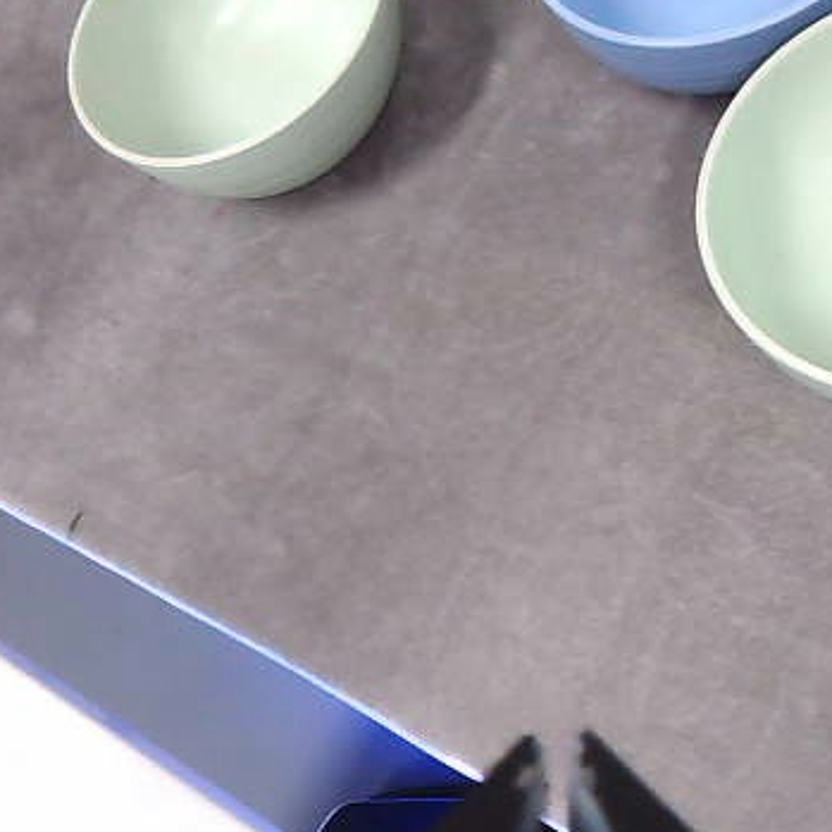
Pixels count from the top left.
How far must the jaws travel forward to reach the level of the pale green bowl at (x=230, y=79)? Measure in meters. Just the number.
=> 0.386
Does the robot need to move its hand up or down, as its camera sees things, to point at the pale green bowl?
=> up
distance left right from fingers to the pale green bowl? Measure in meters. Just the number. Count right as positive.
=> -0.139
